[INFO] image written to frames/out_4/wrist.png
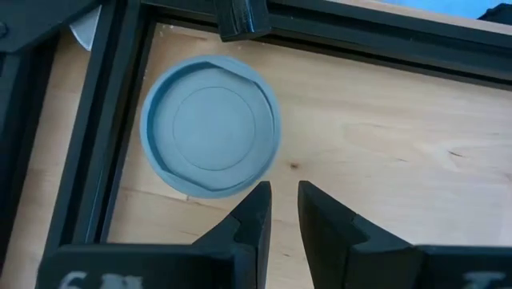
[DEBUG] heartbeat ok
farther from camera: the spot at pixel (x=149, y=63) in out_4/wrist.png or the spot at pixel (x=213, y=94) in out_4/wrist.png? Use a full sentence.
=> Of the spot at pixel (x=149, y=63) in out_4/wrist.png and the spot at pixel (x=213, y=94) in out_4/wrist.png, the more distant from the viewpoint is the spot at pixel (x=149, y=63) in out_4/wrist.png.
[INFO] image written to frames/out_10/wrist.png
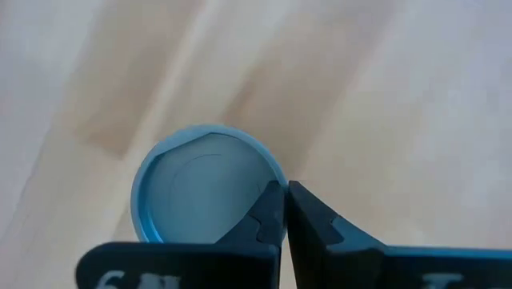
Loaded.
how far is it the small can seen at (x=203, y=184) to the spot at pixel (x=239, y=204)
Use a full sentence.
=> A straight line from the small can seen at (x=203, y=184) to the spot at pixel (x=239, y=204) would be 1.8 cm long.
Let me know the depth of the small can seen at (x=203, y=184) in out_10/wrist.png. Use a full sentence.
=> The camera is separated from the small can seen at (x=203, y=184) in out_10/wrist.png by 11.4 cm.
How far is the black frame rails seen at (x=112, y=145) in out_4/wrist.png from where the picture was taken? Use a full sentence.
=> The photo places the black frame rails seen at (x=112, y=145) in out_4/wrist.png at a depth of 13.8 cm.
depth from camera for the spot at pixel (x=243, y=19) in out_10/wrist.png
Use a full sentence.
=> Measured from the camera, the spot at pixel (x=243, y=19) in out_10/wrist.png is 14.2 cm away.
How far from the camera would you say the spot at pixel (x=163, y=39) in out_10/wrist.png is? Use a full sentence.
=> The depth of the spot at pixel (x=163, y=39) in out_10/wrist.png is 14.4 cm.
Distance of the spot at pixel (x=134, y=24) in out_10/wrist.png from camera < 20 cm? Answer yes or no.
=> Yes
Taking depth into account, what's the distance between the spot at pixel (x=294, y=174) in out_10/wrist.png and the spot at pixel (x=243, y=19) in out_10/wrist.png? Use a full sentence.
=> A straight line from the spot at pixel (x=294, y=174) in out_10/wrist.png to the spot at pixel (x=243, y=19) in out_10/wrist.png would be 9.3 cm long.
